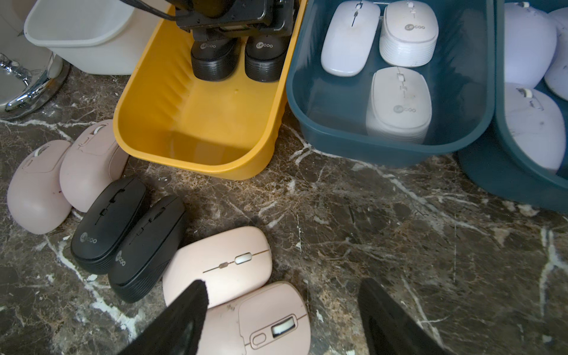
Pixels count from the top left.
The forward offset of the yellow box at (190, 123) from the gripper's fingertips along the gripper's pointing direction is 7.8 inches.
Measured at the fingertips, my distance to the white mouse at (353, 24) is 10.9 inches.
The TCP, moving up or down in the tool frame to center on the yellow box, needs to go 1.1 inches up.
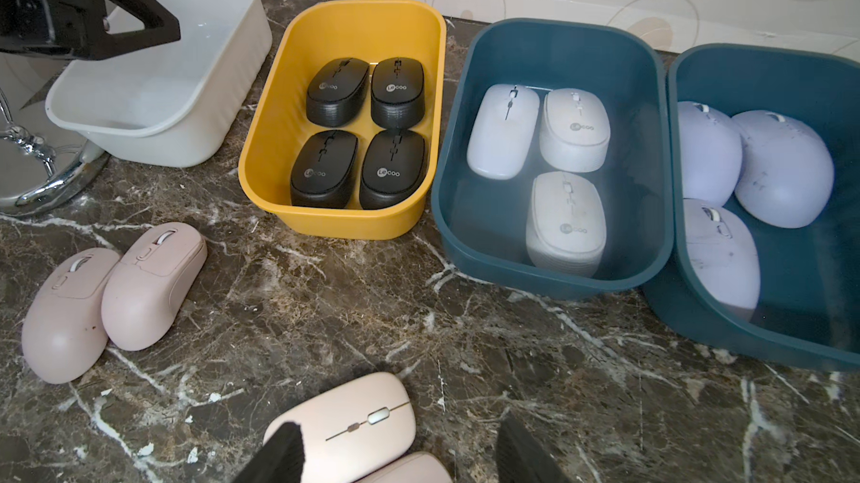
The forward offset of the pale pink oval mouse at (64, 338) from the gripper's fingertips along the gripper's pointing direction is 5.4 inches.
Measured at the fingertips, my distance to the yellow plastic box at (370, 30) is 15.2 inches.
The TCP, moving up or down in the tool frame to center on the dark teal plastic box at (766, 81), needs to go 3.5 inches up.
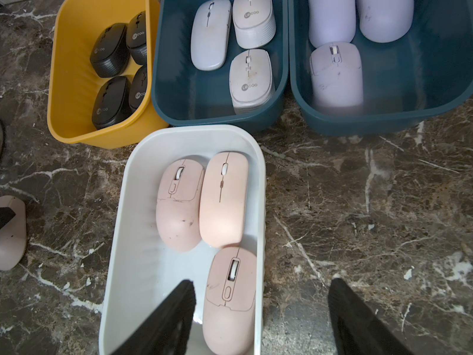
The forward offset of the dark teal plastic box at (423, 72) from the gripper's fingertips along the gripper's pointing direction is 7.8 inches.
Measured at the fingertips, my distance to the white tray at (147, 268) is 8.6 inches.
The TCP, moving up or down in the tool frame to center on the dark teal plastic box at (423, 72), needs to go 3.4 inches up.
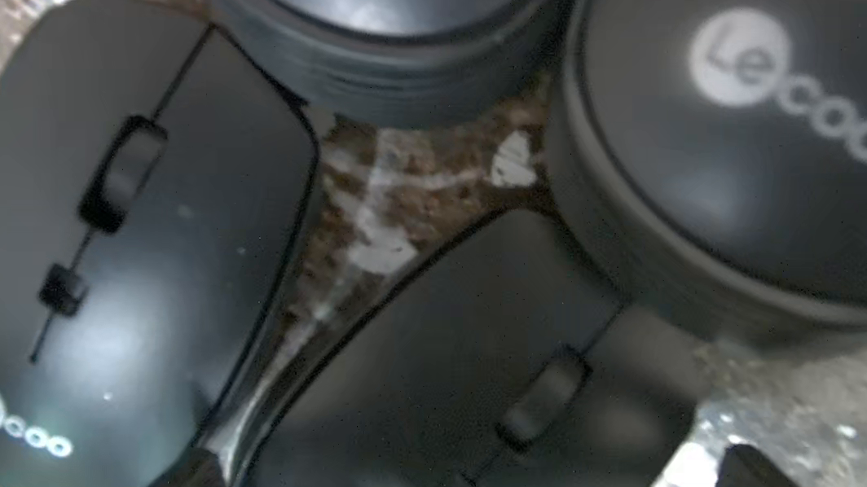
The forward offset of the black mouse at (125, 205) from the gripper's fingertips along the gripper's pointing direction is 0.4 inches.
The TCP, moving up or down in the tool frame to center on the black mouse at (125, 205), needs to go 1.8 inches up.
